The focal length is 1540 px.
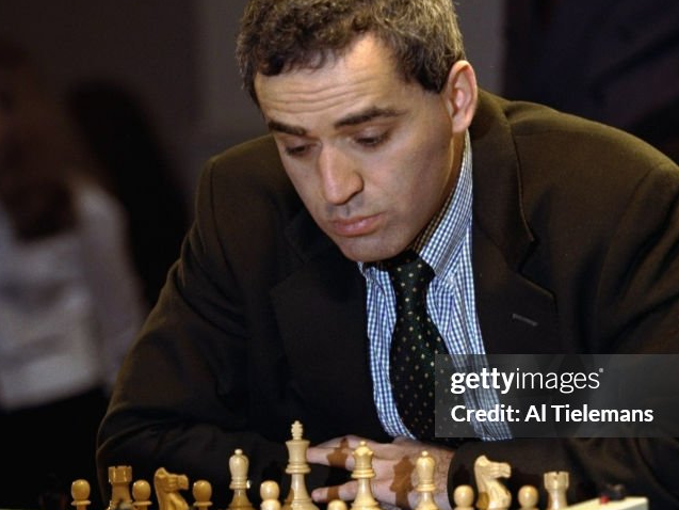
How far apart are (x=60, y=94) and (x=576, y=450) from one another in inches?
117

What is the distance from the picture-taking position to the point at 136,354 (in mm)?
2810

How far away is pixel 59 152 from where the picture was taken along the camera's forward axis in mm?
4818

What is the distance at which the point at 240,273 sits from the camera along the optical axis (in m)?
2.79

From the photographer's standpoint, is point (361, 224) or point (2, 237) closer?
point (361, 224)

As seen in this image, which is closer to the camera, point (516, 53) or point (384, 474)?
point (384, 474)

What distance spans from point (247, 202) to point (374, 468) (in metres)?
0.65

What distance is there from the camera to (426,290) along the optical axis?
8.80 ft

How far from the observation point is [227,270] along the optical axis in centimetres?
282

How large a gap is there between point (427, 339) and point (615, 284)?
0.33 meters

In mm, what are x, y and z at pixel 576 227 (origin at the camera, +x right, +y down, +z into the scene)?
(399, -46, 2607)

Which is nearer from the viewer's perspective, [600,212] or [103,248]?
[600,212]

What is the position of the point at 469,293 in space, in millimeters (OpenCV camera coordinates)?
(224, 67, 2659)

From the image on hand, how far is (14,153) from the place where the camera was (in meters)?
4.83

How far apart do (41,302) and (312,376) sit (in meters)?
2.20

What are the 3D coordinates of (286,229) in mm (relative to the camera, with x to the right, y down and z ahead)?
(-96, -45, 2785)

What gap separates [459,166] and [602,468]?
64cm

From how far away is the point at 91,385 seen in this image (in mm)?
4764

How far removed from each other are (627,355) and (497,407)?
256 mm

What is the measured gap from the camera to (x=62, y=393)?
4790mm

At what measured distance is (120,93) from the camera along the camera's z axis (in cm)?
499
